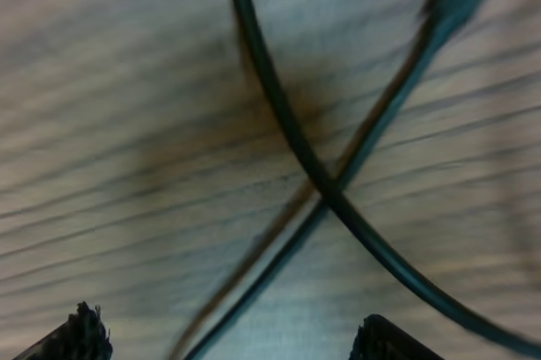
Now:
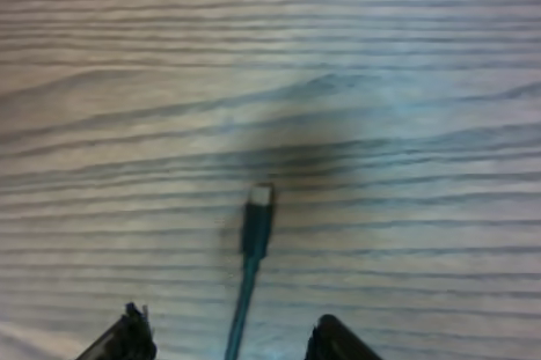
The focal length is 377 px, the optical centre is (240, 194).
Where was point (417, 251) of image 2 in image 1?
[30, 184]
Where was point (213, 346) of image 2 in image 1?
out of view
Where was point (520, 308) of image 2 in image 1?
[146, 210]
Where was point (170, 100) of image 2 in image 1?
out of view
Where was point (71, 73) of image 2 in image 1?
out of view
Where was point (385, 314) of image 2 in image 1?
[33, 255]
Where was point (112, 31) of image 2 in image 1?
out of view
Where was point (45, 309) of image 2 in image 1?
out of view
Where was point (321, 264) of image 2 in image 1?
out of view
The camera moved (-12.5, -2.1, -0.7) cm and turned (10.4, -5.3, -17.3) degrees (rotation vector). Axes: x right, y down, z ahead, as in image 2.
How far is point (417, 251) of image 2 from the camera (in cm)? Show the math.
Same point in image 1: (30, 184)
Lens distortion: small
Corrected for the turn = (30, 184) rotated by (-10.4, 5.3, 17.3) degrees = (75, 196)
Parallax in x = 75 - 417 = -342 px
Pixels from centre = 75 - 240 = -165 px
Depth = (focal length · move right - pixels from centre · move ahead) / parallax = (377 · (-12.5) - (-165) · (-0.7)) / (-342) = (-4712.5 - 115.5) / (-342) = -4828 / (-342) = 14.1 cm
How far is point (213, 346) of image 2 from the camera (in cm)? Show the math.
Same point in image 1: out of view, so can't triangulate
Estimated depth ≈ 15.9 cm
